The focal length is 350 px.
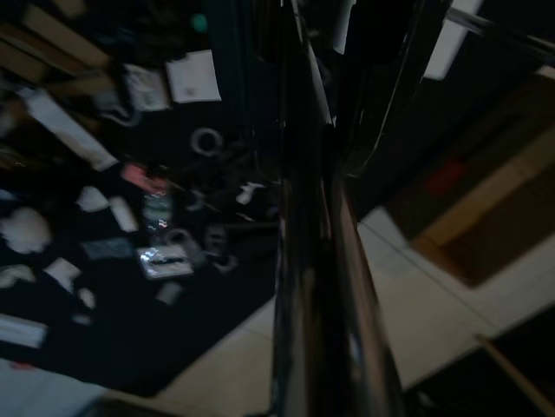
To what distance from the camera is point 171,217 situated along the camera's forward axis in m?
0.860

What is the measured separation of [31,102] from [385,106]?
2.489ft

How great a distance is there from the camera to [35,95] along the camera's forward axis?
64.4 cm

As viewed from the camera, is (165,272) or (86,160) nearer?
(86,160)

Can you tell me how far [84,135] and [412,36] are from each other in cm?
76.5

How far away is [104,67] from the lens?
670mm

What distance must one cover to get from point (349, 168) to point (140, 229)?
2.856 ft

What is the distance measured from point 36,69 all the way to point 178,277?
57.5 cm

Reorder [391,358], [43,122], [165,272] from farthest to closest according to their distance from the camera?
[165,272] → [43,122] → [391,358]

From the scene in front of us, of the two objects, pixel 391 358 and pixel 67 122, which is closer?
pixel 391 358

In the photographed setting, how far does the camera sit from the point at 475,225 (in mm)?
973

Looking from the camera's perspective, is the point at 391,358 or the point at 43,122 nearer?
the point at 391,358

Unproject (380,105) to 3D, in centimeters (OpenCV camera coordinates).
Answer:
(2.0, -2.0, 7.1)

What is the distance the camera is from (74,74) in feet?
2.155

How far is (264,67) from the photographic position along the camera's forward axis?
7.1cm

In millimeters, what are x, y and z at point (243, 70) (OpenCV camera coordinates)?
(-7, -27, 70)

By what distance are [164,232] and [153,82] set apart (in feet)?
1.177

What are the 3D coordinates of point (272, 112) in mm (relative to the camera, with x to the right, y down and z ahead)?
(-1, -21, 79)

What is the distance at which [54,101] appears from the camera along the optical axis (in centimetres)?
65.0

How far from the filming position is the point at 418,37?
0.202ft

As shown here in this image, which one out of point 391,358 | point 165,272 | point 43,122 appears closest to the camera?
point 391,358

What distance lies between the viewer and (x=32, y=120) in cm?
68.6

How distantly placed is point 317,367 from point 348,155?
0.148ft
